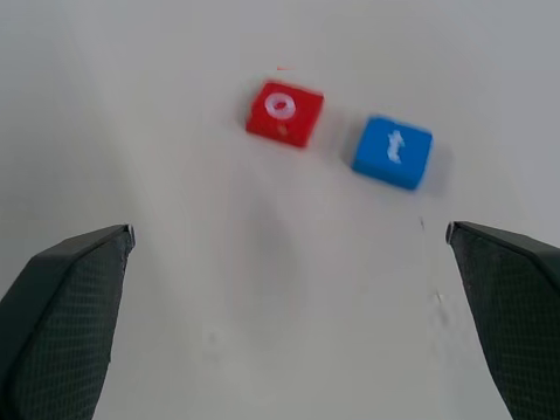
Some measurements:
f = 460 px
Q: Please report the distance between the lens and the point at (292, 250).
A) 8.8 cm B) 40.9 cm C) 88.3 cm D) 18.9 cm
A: D)
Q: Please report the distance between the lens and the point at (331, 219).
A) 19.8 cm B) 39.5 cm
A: A)
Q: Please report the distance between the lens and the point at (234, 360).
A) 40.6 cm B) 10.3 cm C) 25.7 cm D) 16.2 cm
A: D)
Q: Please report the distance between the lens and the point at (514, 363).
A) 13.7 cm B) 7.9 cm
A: B)
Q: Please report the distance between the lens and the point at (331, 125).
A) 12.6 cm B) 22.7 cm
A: B)
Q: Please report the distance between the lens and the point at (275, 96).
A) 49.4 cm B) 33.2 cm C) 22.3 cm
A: C)
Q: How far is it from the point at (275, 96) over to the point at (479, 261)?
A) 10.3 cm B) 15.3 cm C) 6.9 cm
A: B)
